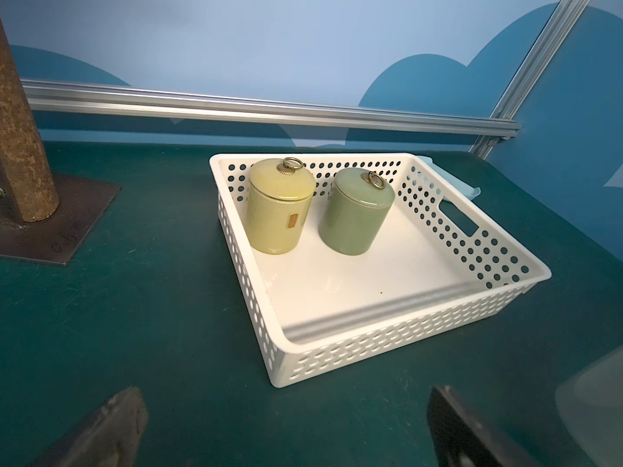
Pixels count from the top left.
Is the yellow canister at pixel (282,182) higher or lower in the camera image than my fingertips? higher
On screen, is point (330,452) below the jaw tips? yes
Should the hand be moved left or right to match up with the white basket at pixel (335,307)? right
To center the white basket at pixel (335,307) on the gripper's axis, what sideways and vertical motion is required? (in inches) right 2; down 5
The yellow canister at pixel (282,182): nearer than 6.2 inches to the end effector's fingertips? no
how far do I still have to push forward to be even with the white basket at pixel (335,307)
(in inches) 8
